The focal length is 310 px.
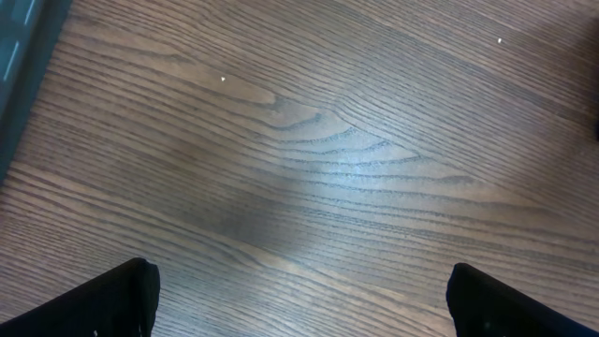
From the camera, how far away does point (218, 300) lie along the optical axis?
25.1cm

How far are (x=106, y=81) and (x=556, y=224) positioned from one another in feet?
1.338

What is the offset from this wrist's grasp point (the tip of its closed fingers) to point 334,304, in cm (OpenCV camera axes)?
(3.0, 8.3, 16.6)

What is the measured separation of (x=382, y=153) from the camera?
25.9 centimetres

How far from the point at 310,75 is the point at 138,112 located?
0.459 ft

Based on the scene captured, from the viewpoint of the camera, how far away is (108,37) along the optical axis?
0.233 metres

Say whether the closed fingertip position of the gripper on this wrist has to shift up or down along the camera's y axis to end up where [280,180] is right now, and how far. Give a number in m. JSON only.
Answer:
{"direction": "up", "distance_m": 0.025}

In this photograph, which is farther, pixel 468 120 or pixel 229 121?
pixel 468 120

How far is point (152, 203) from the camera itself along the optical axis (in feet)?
0.793

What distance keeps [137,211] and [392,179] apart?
0.694 ft

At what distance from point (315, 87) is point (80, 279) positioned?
0.799 ft

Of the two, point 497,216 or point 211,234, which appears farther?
point 497,216

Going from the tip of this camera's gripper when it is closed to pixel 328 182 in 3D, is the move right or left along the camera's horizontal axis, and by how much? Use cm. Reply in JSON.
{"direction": "right", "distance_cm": 2.4}

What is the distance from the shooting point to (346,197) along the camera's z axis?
25.7 centimetres

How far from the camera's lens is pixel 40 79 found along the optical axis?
0.747 ft

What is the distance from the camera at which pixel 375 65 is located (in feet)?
0.836

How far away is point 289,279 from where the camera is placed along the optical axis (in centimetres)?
25.6

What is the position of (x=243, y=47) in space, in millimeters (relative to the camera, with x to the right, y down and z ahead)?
(-46, -98, 243)

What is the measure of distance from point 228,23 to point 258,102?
0.218 ft

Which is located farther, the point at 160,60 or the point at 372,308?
the point at 372,308

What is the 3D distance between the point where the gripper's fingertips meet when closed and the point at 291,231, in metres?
0.160

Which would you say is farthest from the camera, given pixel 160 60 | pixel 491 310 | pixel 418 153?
pixel 418 153

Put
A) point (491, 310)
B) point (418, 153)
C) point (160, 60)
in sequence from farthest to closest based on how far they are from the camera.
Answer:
point (418, 153)
point (160, 60)
point (491, 310)

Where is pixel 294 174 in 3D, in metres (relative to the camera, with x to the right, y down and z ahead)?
(-0.006, 0.004, 0.252)

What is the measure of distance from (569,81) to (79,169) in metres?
0.426

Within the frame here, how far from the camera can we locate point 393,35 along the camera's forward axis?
255mm

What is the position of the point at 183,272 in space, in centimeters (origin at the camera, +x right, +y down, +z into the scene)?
(-9.6, 8.4, 24.7)
